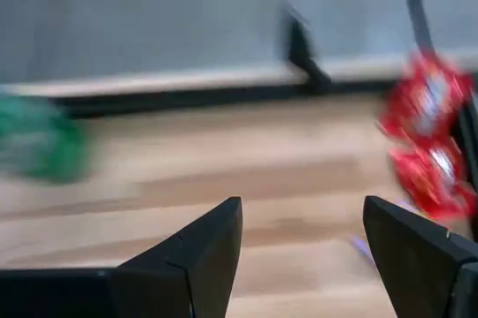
From the viewpoint of this photo, the red crinkly candy packet at 428,96 is 28 cm away.
A gripper closing on the red crinkly candy packet at 428,96 needs an opening of about 7 cm.
